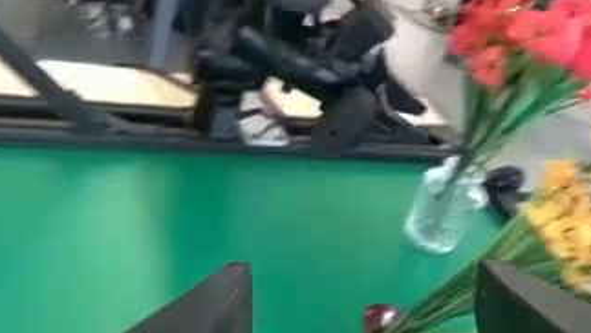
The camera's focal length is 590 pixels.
Query: Which is closest to the camera between the surface at 152,134 and the surface at 32,32?
Result: surface at 152,134
Query: Is the surface at 321,282 less than 30 centimeters out from the lens? Reply YES or NO.
Result: NO
Query: Distance between the surface at 32,32 and the surface at 152,134 please
Use cm. Just the number.
Result: 181.4
Query: Find the distance between the surface at 332,264 and the camera. Use cm. Just the number.
Result: 61.7
Query: Please compare the surface at 551,59 and the surface at 306,220 and say which is nearer to the camera.
Result: surface at 551,59
Query: If I drew a straight line from the surface at 306,220 to the surface at 372,244, how long would it be, in cm? Just the number.
Result: 7.9
Query: Could you estimate how far the surface at 372,244 is from the camera, in cm? Just the number.
Result: 66.1
